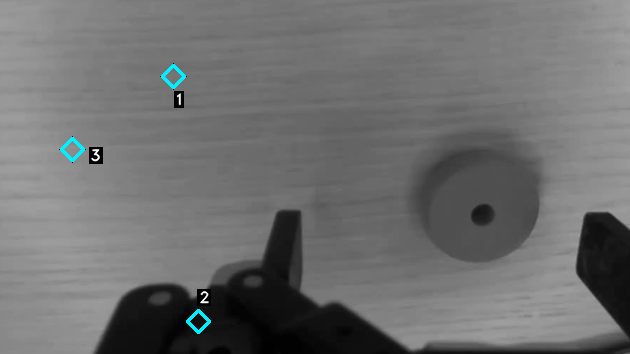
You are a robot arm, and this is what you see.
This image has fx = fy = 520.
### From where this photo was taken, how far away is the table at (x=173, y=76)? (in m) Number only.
0.158

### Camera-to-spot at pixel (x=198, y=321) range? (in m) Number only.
0.111

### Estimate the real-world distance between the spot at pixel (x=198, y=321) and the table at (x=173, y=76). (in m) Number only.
0.078

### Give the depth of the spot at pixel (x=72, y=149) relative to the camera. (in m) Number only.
0.167

